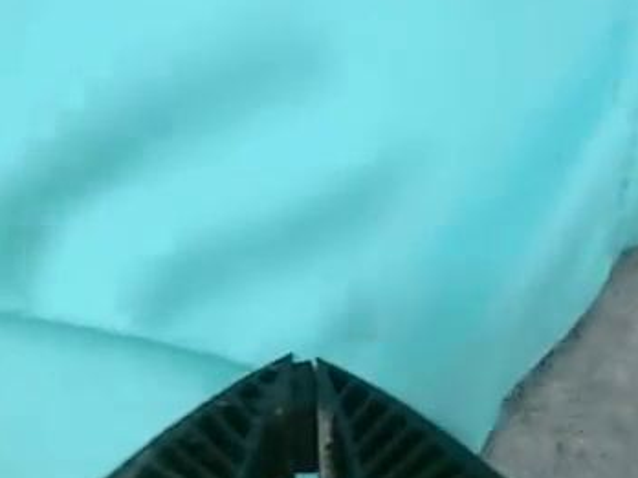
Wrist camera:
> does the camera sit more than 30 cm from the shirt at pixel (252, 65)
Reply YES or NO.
NO
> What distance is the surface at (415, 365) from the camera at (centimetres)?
15 cm
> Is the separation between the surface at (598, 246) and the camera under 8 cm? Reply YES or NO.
NO
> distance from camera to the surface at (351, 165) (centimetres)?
14 cm
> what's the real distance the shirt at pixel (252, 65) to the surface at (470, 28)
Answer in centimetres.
3 cm
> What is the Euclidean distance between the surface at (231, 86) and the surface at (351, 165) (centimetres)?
2 cm
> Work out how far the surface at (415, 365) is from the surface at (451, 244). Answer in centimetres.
2 cm
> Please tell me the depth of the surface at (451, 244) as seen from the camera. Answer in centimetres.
14 cm
